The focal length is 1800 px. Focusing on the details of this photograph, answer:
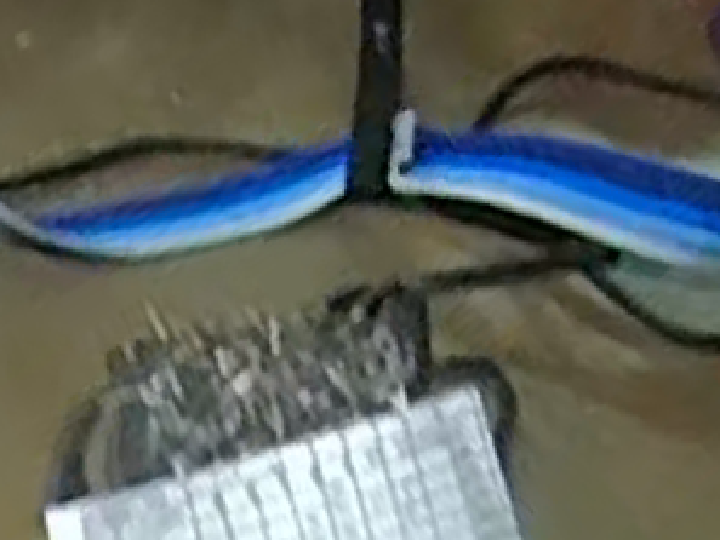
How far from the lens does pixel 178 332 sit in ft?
1.354

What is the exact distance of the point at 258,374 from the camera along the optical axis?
0.413 metres

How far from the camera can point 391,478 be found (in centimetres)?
40.2

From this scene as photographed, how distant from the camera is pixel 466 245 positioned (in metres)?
0.642

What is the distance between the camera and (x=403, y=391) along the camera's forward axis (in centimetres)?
42.8

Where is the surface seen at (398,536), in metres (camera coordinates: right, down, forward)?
(0.009, 0.059, 0.401)

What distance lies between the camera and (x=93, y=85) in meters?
0.729

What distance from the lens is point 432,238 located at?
64.9cm

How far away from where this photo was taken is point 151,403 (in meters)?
0.404

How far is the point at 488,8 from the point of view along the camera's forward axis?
37.68 inches

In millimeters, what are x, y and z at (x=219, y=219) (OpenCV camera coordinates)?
(-50, -18, 643)

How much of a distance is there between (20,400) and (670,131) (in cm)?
31.0

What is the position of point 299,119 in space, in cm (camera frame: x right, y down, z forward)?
(-2.4, -5.9, 69.7)
